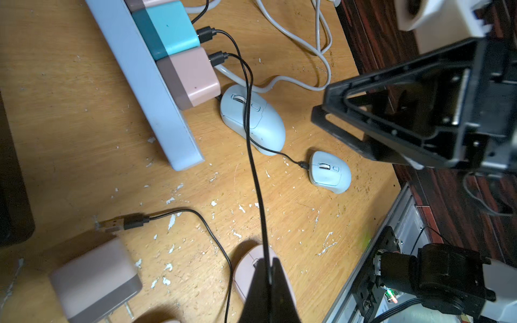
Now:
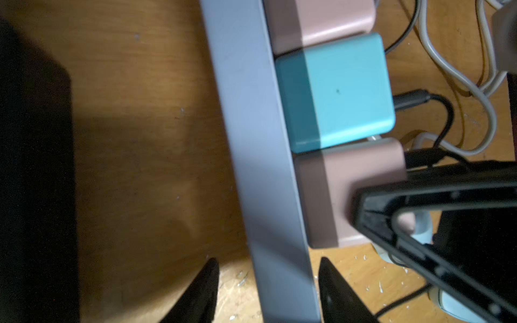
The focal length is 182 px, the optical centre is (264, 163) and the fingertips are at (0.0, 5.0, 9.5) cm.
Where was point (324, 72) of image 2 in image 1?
[158, 17]
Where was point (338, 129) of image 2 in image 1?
[172, 43]
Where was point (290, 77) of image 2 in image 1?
[141, 20]
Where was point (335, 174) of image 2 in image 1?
[176, 62]
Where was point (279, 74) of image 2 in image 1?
[135, 19]
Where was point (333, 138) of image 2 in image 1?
[173, 49]
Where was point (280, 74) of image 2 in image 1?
[135, 19]
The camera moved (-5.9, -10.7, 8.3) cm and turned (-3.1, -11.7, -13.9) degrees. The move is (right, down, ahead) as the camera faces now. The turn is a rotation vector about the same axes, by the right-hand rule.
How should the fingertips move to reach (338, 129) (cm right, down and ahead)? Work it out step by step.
In image 1: (172, 43)
Lens distortion: small, but non-square pixels can throw off triangulation
Depth: about 8.3 cm
Right of the camera: about 3.3 cm
Down from the camera: about -1.4 cm
From the fingertips = (right, down, depth) - fingertips = (3.3, -1.4, 8.3) - (0.0, 5.0, 9.5) = (3.3, -6.4, -1.2) cm
Would the fingertips close on that exact spot? no
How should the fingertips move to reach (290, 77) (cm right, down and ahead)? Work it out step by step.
In image 1: (141, 20)
Lens distortion: small, but non-square pixels can throw off triangulation
Depth: about 8.2 cm
Right of the camera: about 1.2 cm
Down from the camera: about -3.6 cm
From the fingertips = (right, down, depth) - fingertips = (1.2, -3.6, 8.2) - (0.0, 5.0, 9.5) = (1.2, -8.6, -1.3) cm
Would the fingertips close on that exact spot? no
